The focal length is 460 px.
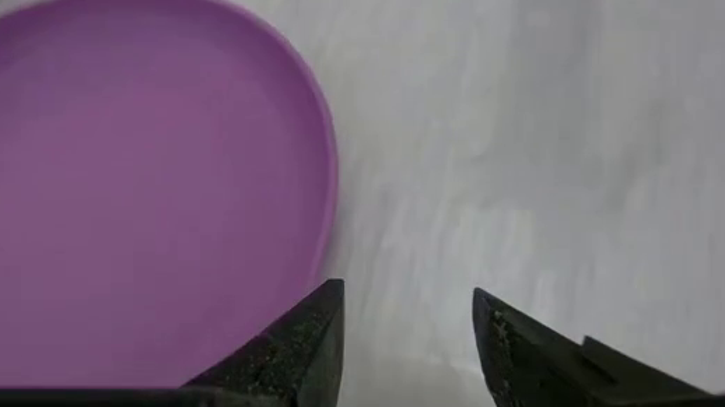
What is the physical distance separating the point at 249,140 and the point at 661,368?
162 mm

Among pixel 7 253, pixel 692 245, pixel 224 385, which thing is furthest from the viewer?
pixel 7 253

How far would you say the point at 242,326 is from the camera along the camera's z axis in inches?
5.97

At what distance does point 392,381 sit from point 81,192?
0.473 feet

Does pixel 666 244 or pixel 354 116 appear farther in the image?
pixel 354 116

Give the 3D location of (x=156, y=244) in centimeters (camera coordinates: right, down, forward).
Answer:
(-7.9, 1.6, 17.2)

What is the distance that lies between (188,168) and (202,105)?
0.090 feet

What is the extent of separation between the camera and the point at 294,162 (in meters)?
0.171

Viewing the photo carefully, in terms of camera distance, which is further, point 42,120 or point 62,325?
point 42,120

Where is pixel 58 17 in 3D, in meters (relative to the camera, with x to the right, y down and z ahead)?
(-0.128, -0.078, 0.190)

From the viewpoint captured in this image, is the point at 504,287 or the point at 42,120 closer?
the point at 504,287

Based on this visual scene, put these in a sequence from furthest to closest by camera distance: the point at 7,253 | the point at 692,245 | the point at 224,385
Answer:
the point at 7,253, the point at 692,245, the point at 224,385

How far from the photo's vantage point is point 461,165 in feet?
0.570

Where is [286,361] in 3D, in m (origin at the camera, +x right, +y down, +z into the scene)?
(-0.011, 0.023, 0.066)

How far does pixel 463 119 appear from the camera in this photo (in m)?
0.182

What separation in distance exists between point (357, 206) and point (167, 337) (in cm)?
8.2

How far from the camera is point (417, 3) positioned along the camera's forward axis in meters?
0.211

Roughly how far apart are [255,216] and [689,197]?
15.5 centimetres

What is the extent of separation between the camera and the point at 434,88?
190 mm

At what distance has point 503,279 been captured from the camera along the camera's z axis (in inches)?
6.07

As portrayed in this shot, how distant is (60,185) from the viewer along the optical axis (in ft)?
0.608

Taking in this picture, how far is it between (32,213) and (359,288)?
13.7cm

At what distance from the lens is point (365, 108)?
0.190 meters
